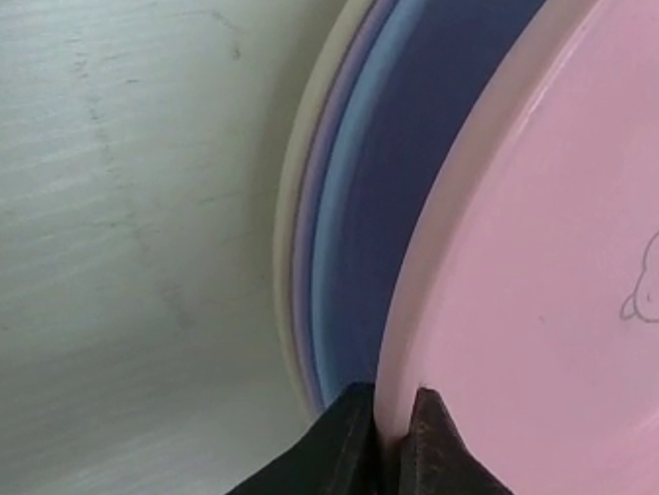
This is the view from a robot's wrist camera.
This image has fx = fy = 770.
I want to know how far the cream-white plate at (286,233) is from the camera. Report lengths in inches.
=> ~6.6 in
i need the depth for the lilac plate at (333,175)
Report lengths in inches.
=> ~6.4 in
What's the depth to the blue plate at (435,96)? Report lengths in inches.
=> ~7.1 in
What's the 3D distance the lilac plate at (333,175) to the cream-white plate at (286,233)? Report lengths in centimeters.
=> ~1.6 cm
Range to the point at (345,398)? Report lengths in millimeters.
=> ~132 mm
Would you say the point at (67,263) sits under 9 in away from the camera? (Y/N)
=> Y
